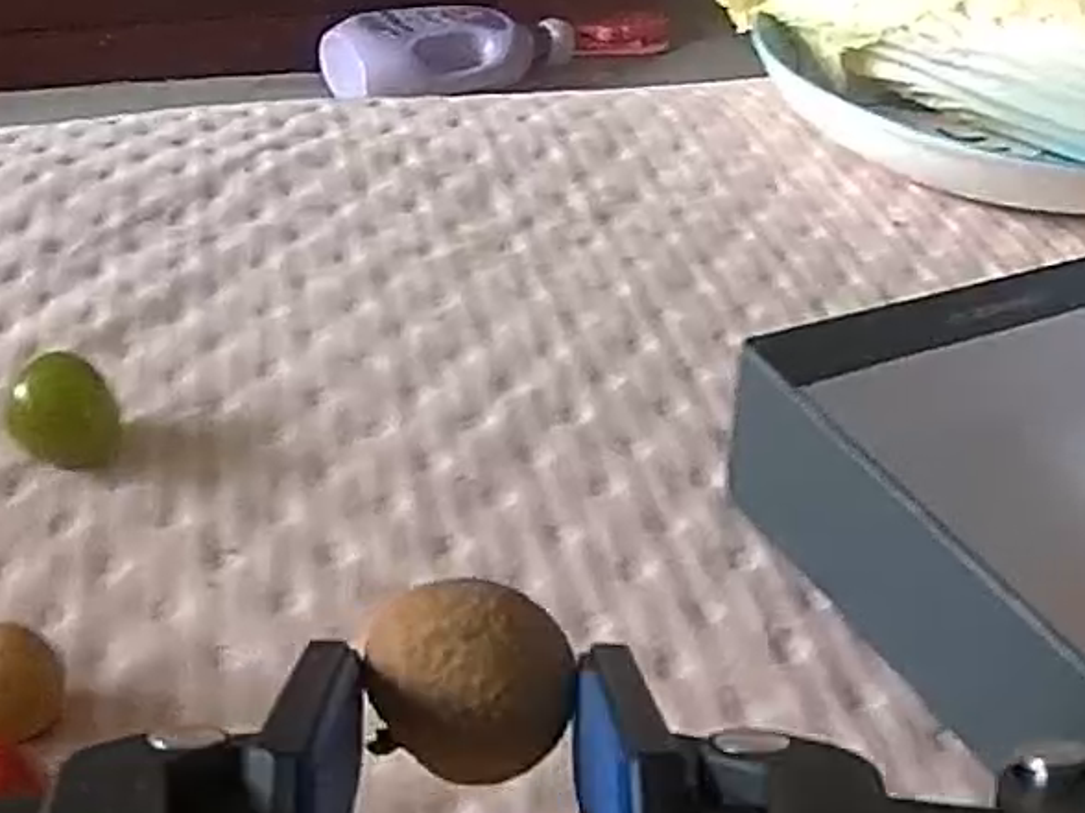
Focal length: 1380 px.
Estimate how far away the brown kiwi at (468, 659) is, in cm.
15.8
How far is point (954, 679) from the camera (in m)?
0.250
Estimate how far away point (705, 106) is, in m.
0.519
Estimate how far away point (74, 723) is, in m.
0.255
